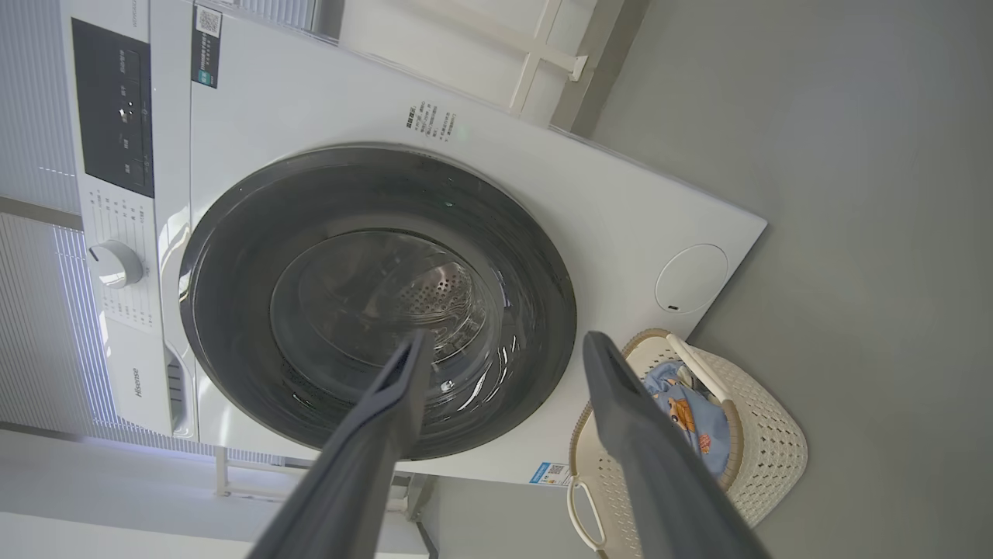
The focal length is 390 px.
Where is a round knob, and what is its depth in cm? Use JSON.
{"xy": [114, 264], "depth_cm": 41.8}
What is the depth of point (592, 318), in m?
0.531
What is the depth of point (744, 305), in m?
0.521
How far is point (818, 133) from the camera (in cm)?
47.3
